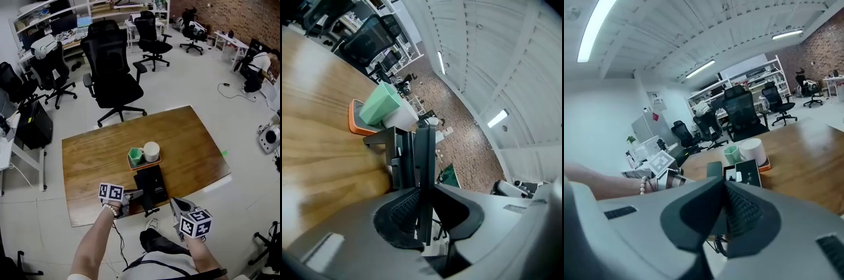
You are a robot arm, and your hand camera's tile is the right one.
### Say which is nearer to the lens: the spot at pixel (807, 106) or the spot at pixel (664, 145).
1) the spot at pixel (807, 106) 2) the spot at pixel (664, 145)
2

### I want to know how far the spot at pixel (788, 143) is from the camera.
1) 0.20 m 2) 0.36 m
2

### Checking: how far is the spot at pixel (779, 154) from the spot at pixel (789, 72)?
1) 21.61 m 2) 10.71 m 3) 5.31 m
3

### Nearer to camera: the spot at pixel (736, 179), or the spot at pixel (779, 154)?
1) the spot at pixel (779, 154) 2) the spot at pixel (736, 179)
2

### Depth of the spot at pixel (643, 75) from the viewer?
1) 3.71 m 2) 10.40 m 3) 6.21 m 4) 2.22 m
4

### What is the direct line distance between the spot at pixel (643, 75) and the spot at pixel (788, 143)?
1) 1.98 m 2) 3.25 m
2

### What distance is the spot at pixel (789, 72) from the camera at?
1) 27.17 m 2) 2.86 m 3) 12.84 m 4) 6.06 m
2

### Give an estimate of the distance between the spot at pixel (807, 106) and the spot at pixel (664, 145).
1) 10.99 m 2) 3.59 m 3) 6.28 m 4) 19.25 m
2

